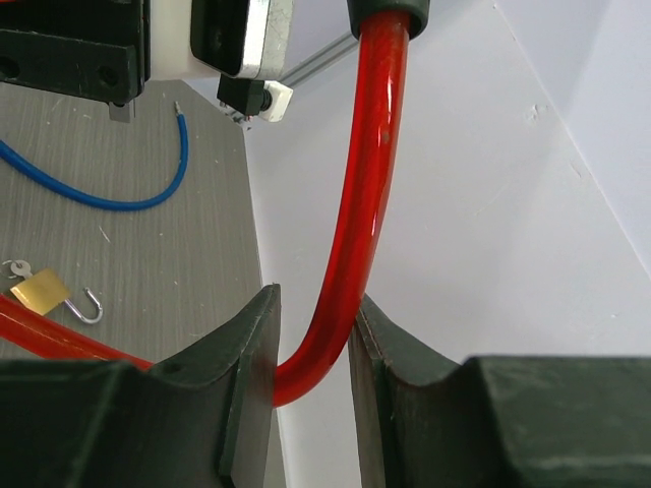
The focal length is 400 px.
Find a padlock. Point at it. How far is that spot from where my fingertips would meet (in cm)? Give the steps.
Where the fingertips would meet: pixel (314, 296), depth ≈ 14.9 cm
Padlock: pixel (42, 292), depth ≈ 41.2 cm
Forward = object depth - fingertip depth = 41.2 - 14.9 = 26.3 cm
Right of the fingertips ≈ -28.7 cm
Down from the fingertips ≈ 2.8 cm
Straight-line distance = √(forward² + right² + down²) = √(26.3² + (-28.7)² + 2.8²) = 39.0 cm
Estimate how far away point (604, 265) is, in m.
0.536
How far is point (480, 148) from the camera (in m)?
0.670
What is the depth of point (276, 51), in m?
0.162
